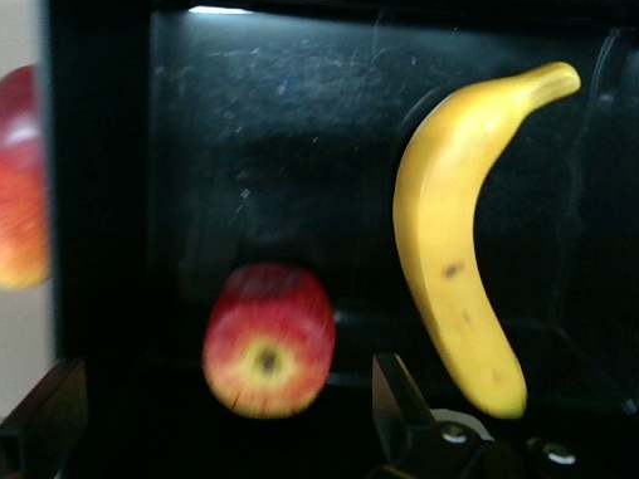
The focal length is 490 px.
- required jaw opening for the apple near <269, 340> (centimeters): 6.1
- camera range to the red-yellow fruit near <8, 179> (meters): 0.221
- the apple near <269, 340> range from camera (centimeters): 22.3
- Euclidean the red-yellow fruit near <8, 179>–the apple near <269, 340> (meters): 0.140
